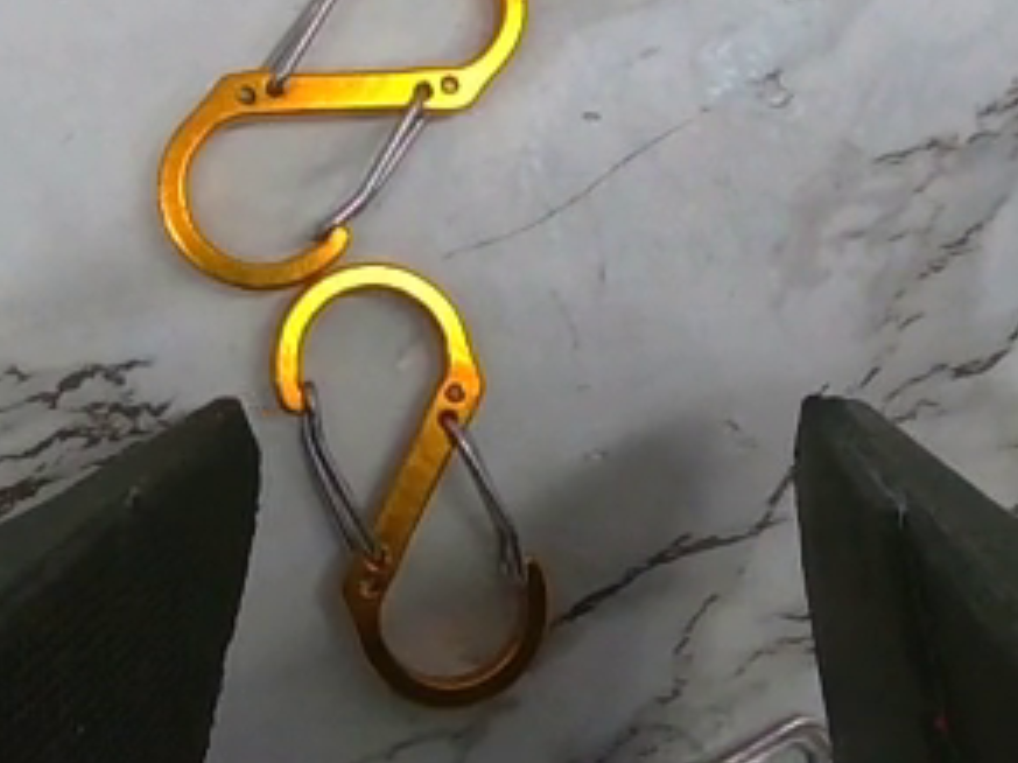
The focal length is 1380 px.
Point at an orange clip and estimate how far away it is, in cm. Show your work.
Pixel: (271, 92)
Endpoints: (281, 42), (404, 150)
Apparent size = √((404 - 281)² + (150 - 42)²) = 164 px
Real size ≈ 1.8 cm
Distance from the camera = focal length · real size / apparent size = 1380 · 1.8 / 164 = 15.1 cm
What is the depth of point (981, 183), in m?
0.183
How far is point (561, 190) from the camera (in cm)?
16.6
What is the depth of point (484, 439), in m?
0.161
